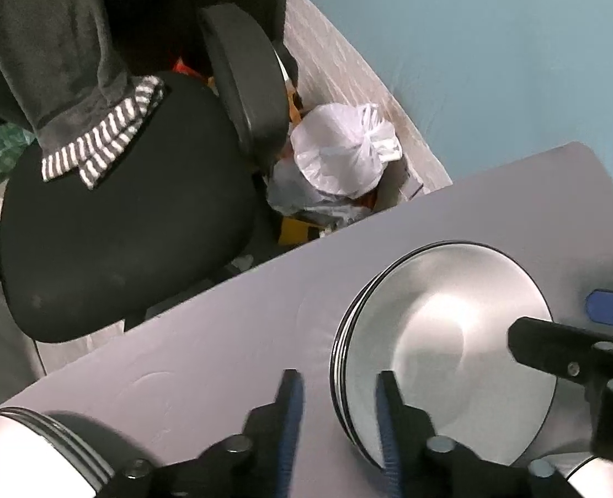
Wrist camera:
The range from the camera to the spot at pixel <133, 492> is 5.9 centimetres.
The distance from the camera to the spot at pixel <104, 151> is 45.5 centimetres.
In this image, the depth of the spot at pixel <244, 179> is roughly 46.7 centimetres.
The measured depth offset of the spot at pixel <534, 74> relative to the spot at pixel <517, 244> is 7.2 centimetres.
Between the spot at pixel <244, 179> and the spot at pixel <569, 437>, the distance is 48.3 centimetres.
